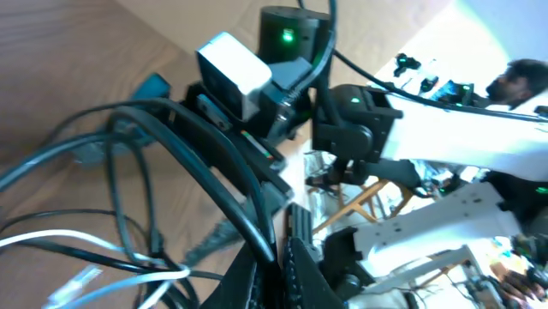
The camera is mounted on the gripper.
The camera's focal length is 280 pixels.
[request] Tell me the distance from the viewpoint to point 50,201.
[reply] 346 mm.
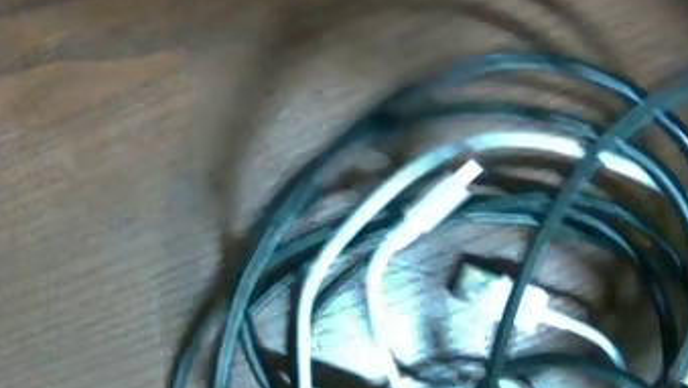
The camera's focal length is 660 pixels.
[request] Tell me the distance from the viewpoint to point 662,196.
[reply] 206 mm.
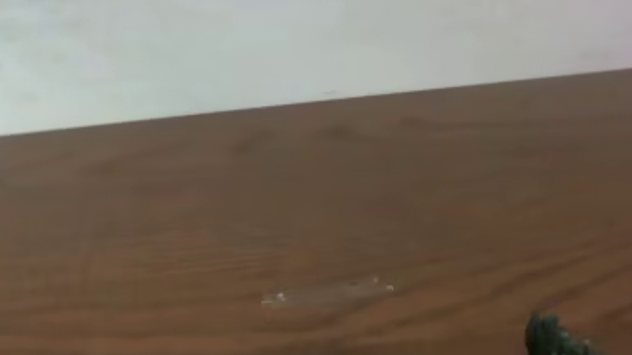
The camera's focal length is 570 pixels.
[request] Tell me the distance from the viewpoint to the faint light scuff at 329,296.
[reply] 354 mm.
